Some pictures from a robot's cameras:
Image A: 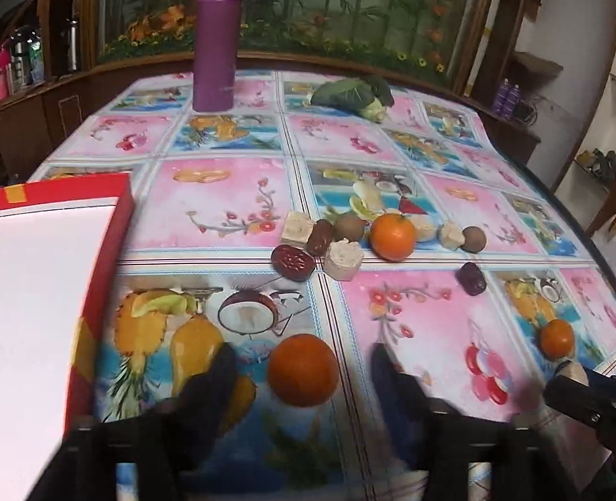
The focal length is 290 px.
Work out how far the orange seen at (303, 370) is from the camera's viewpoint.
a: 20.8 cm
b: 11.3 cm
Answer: b
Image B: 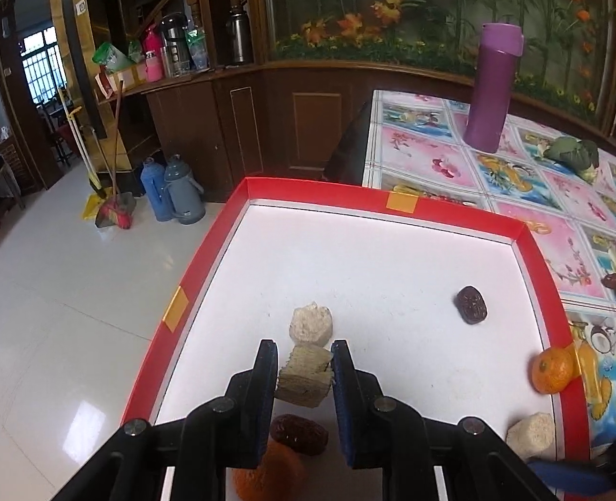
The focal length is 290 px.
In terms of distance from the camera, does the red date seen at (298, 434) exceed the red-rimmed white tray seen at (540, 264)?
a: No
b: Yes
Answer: a
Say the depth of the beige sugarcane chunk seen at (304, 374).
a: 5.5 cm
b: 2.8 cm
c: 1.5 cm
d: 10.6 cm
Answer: d
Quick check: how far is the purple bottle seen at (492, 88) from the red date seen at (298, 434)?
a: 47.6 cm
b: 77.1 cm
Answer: a
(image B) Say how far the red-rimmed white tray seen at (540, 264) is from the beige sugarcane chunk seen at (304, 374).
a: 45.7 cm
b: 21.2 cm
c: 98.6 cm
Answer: b
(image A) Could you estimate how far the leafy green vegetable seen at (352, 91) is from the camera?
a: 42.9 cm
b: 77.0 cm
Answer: a
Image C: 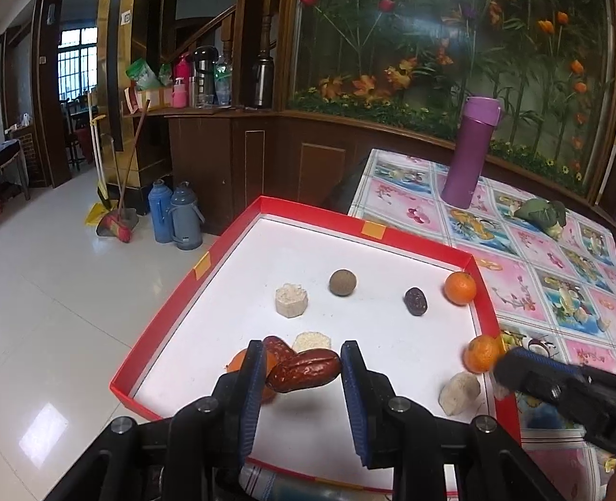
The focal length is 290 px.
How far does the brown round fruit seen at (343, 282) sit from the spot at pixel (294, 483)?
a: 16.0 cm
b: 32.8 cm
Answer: a
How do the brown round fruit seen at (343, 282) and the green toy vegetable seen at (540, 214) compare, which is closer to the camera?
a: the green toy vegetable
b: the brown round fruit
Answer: b
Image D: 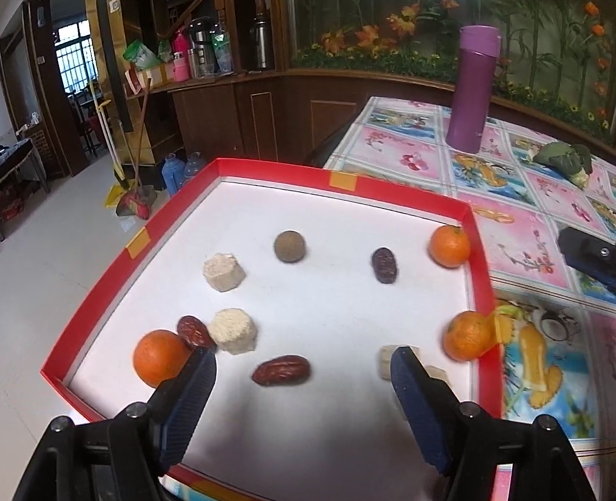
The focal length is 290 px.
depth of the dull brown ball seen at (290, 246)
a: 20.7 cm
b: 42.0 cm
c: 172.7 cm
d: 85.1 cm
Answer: a
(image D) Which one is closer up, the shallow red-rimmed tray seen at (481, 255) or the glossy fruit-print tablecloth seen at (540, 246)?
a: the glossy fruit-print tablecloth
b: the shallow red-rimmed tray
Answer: b
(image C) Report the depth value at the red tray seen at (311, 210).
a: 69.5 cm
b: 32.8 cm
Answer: b
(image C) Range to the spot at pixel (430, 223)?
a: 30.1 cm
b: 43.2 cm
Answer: b
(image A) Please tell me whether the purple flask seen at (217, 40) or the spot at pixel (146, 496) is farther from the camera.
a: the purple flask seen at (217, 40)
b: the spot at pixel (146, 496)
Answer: a
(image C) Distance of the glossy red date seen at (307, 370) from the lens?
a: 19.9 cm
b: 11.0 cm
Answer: b
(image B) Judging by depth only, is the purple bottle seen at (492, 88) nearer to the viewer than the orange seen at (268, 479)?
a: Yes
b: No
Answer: b
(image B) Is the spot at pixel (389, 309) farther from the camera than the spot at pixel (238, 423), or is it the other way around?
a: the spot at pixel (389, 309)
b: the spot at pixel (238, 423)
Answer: a
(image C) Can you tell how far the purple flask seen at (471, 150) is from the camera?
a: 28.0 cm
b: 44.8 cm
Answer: b
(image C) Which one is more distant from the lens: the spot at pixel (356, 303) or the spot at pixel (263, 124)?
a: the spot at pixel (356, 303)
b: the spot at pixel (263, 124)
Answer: b
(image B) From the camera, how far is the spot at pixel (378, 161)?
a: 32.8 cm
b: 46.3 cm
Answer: a
